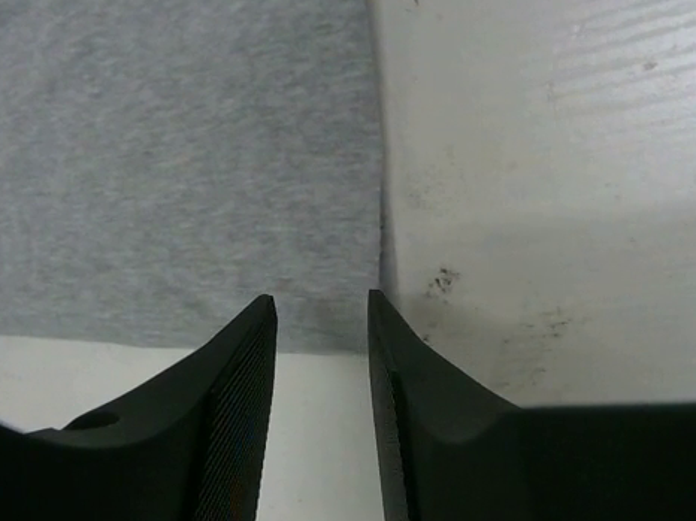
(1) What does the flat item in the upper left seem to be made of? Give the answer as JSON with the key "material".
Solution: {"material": "fabric"}
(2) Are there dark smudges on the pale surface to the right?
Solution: Yes, there are.
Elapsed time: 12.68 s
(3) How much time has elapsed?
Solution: The elapsed time is 12.68 s.
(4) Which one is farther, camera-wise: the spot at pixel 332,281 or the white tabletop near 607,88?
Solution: The spot at pixel 332,281.
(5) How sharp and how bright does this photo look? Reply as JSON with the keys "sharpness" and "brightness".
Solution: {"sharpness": "slightly soft", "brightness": "somewhat dim"}
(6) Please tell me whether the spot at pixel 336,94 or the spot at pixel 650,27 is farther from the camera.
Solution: The spot at pixel 336,94.
